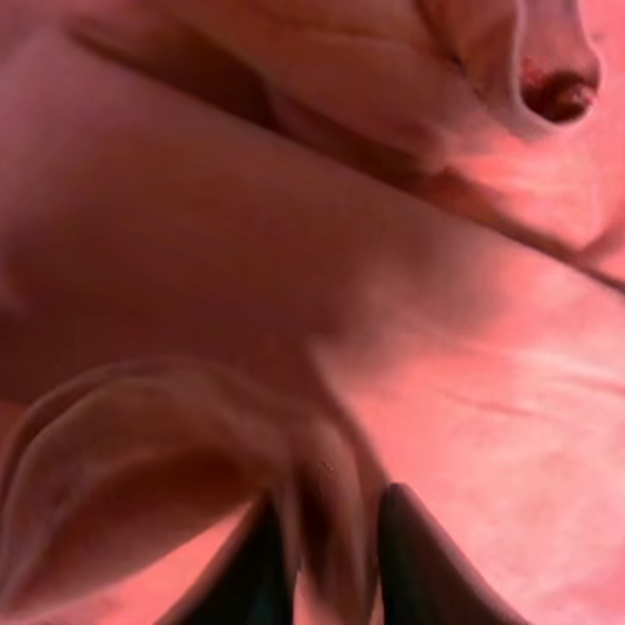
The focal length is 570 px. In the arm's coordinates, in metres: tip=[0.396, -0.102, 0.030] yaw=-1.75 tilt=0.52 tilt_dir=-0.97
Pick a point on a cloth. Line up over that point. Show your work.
Cloth: at (559, 302)
Going straight down, the gripper lands at: (273, 445)
Offset right in the picture ~ 0.070 m
Offset up in the picture ~ 0.032 m
Picture right, in the arm's axes = (cos(yaw), sin(yaw)) = (cos(-1.75), sin(-1.75)) = (-0.178, -0.984)
Picture up, in the arm's axes = (-sin(yaw), cos(yaw)) = (0.984, -0.178)
Move = offset right * picture right + offset up * picture up = 0.070 * (-0.178, -0.984) + 0.032 * (0.984, -0.178) = (0.019, -0.075) m
Goal = tip + move = (0.396, -0.102) + (0.019, -0.075) = (0.415, -0.177) m
Length of the move = sqrt(0.019**2 + (-0.075)**2) = 0.077 m
Already lined up (within 0.02 m)? 0.077 >= 0.02, so no
